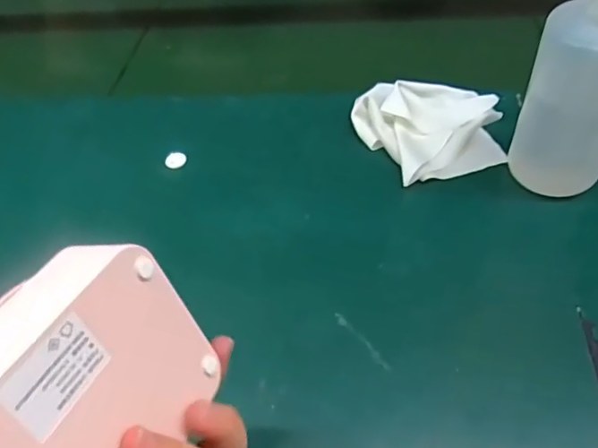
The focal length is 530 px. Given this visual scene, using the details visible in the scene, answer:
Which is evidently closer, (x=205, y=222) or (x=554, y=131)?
(x=554, y=131)

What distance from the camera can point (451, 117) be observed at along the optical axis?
1.675 feet

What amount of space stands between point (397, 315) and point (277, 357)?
9.2cm

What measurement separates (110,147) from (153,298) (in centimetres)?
33.6

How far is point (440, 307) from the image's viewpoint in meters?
0.390

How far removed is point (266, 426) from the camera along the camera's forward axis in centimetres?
35.0

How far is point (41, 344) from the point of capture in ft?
0.651

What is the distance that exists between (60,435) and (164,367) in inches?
2.20

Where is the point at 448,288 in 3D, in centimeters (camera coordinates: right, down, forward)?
(11.3, 4.8, 40.1)

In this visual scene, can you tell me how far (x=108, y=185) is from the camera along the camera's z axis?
49.9 centimetres

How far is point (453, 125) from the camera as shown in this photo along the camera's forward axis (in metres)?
0.507

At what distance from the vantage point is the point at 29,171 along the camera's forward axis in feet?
1.672

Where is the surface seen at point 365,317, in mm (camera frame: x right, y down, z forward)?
(49, 69, 394)

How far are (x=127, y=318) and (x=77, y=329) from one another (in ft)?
0.081

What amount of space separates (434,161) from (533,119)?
91 millimetres

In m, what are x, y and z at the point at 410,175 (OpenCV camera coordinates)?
(0.097, -0.043, 0.465)

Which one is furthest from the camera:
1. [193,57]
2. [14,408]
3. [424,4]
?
[424,4]

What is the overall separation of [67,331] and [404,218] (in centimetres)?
30.9

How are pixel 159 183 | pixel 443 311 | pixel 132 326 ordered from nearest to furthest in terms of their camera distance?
pixel 132 326 → pixel 443 311 → pixel 159 183

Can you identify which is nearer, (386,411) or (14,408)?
(14,408)

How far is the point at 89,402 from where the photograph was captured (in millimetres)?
215

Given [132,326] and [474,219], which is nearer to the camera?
[132,326]

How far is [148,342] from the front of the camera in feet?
0.794
